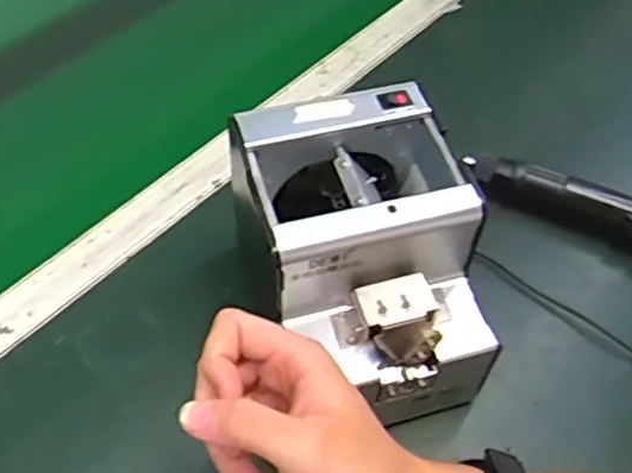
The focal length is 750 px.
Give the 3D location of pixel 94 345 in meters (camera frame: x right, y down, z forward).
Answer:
(-0.154, 0.076, 0.530)

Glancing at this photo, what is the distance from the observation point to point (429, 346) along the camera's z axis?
0.444 meters

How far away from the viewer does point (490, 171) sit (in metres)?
0.610

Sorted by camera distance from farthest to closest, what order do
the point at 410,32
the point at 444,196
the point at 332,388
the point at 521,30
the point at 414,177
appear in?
the point at 521,30 → the point at 410,32 → the point at 414,177 → the point at 444,196 → the point at 332,388

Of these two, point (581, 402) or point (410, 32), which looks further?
point (410, 32)

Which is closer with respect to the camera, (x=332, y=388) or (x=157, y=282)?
(x=332, y=388)

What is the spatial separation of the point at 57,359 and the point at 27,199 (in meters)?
0.616

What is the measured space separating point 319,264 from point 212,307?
129 millimetres

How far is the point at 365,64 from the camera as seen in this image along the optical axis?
711 mm

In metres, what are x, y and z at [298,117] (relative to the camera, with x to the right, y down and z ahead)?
(-0.011, -0.073, 0.461)

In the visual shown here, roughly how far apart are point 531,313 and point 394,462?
244mm

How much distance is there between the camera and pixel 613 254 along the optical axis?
0.596m

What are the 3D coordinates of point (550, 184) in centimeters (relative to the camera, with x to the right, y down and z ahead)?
(18.6, -4.1, 59.1)

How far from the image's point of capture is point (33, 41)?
98.8cm

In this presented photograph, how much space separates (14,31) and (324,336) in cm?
72.2

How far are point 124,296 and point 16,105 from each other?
23.00 inches

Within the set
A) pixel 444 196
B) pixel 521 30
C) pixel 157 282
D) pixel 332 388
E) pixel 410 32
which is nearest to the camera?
pixel 332 388

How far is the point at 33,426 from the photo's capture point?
49.4 cm

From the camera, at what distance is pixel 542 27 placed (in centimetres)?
84.0

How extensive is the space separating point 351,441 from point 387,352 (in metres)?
0.108

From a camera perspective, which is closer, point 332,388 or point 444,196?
point 332,388

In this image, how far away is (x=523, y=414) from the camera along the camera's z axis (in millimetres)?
525

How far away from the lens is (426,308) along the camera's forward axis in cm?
44.1
